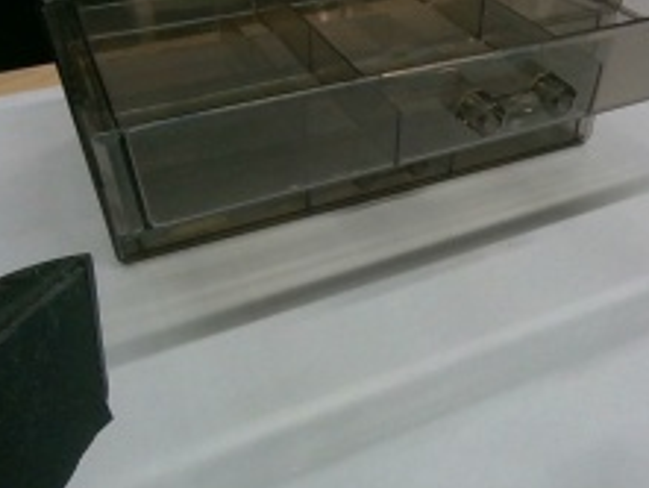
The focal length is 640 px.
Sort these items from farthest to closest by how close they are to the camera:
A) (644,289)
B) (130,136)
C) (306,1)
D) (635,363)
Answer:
(306,1) → (644,289) → (635,363) → (130,136)

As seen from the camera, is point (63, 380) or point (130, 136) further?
point (130, 136)

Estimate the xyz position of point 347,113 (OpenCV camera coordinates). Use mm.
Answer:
(7, -35, 174)

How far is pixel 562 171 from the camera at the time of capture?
30.7 centimetres

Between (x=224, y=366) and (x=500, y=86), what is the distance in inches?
5.08

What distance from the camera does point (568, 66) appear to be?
0.636 ft

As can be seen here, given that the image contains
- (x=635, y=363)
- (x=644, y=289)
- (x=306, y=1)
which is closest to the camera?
(x=635, y=363)

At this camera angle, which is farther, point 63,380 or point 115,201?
point 115,201

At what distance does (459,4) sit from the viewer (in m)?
0.282

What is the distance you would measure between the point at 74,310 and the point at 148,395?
14.1 centimetres

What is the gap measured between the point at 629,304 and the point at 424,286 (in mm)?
77

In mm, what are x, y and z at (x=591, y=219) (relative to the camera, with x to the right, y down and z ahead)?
(118, -11, 276)

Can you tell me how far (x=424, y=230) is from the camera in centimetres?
27.6

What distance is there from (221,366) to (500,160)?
0.172 m

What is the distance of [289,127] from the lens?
170mm

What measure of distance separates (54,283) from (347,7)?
25.0 cm

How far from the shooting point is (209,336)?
234 mm

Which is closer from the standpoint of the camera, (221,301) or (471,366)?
(471,366)

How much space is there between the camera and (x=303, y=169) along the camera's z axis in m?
0.180

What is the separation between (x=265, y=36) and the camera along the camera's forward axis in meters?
0.279

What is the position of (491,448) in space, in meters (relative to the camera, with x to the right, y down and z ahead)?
(0.051, 0.062, 0.190)

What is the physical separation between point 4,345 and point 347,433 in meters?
0.143

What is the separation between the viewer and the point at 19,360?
71mm
